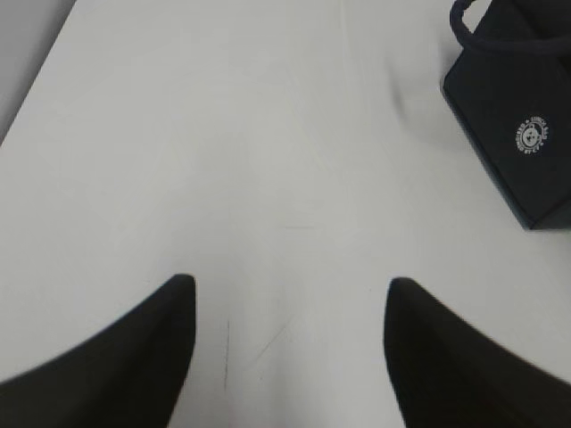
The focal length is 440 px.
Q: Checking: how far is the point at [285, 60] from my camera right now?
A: From where the picture was taken, the point at [285, 60] is about 58.5 cm away.
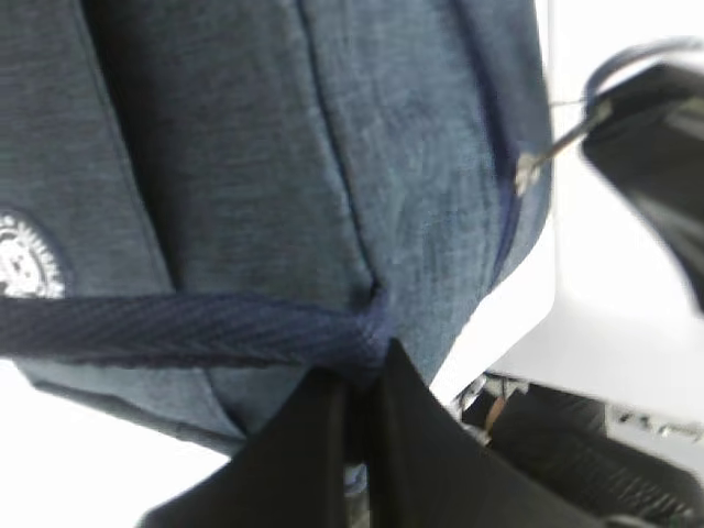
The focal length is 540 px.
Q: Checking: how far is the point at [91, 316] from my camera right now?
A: From where the picture was taken, the point at [91, 316] is about 9.4 cm away.
